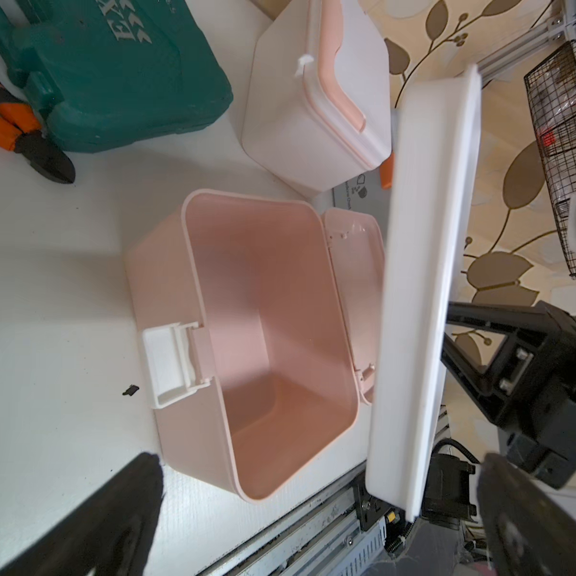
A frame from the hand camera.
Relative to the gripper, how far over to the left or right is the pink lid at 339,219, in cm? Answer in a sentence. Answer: The side offset from the fingertips to the pink lid at 339,219 works out to 2.1 cm right.
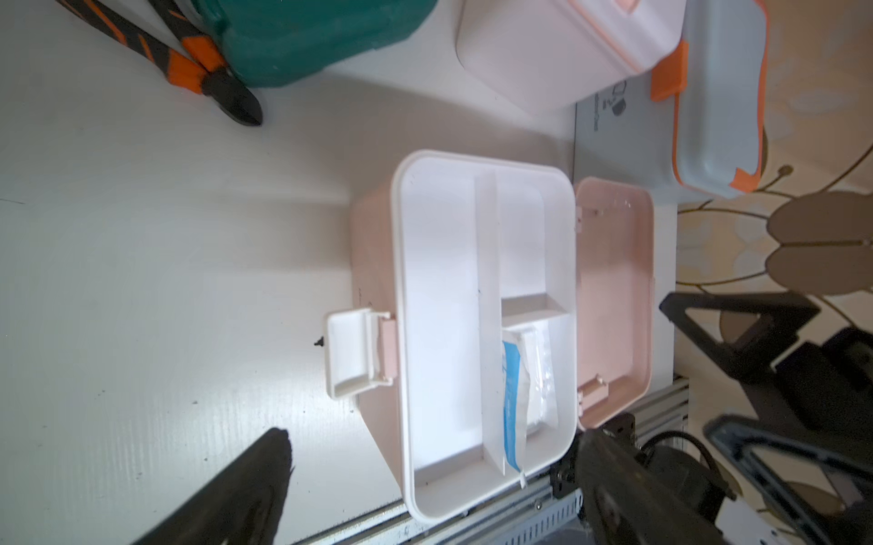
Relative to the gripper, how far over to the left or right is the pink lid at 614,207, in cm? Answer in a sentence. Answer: The side offset from the fingertips to the pink lid at 614,207 works out to 18.9 cm right.
